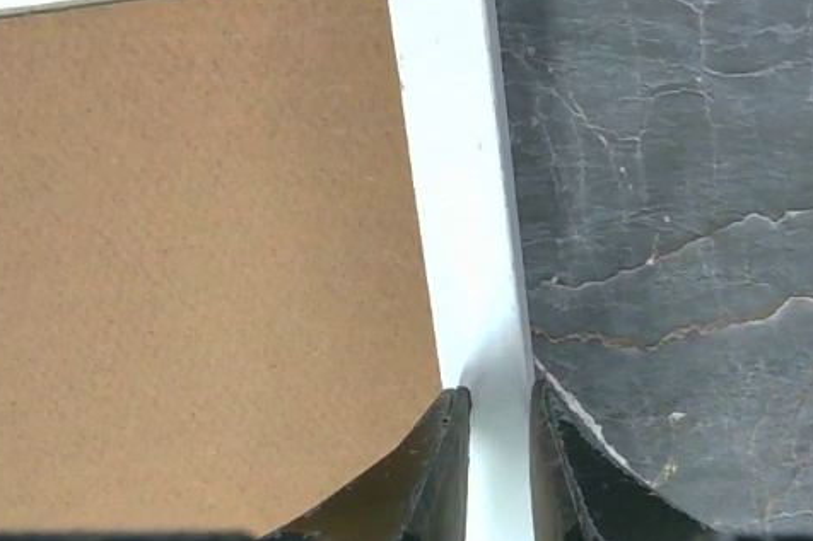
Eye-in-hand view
<question>How far apart are the fingertips and the thin brown backing board at [108, 330] (centimeters)?</question>
<answer>Estimated at 8.9 cm.</answer>
